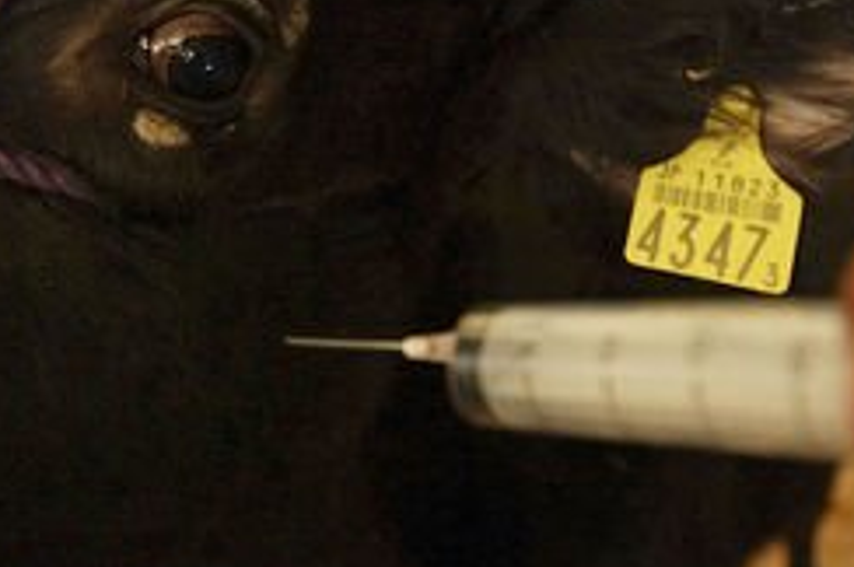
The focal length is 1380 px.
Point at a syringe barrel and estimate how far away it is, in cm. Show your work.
Location: (663, 372)
Endpoints: (453, 365), (845, 383)
Apparent span = √((845 - 453)² + (383 - 365)²) = 392 px
Physical span ≈ 6.2 cm
Distance from the camera = focal length · physical span / apparent span = 1380 · 6.2 / 392 = 21.8 cm
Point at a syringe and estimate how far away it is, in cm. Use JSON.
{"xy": [799, 383], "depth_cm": 20.2}
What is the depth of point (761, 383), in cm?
20.5
